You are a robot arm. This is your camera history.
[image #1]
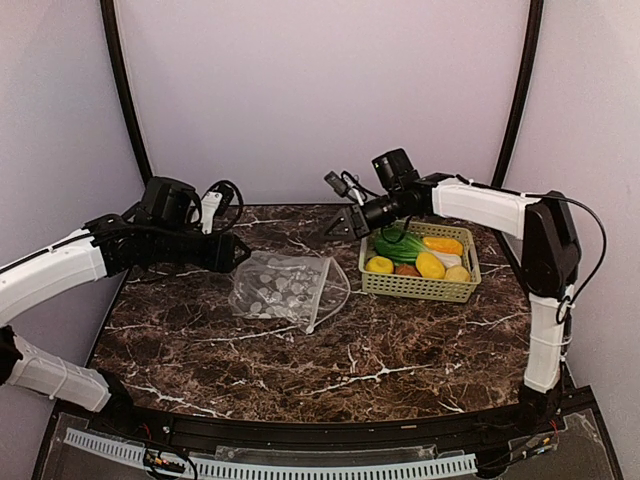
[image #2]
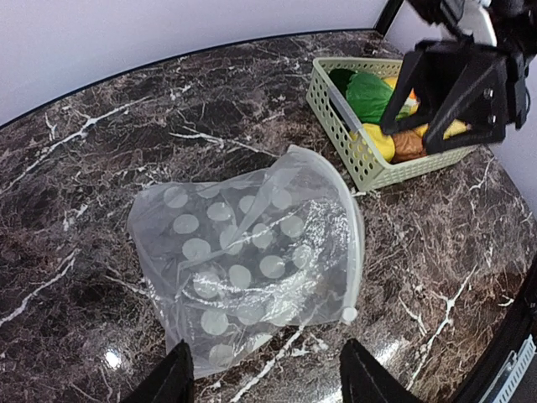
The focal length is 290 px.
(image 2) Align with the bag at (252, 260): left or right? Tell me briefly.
Confirmed: left.

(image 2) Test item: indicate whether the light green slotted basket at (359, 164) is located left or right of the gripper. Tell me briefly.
Hmm, right.

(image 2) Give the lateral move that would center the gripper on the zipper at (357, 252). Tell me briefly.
Probably 3.7 inches to the right.

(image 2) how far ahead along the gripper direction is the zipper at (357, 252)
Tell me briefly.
6.8 inches forward.

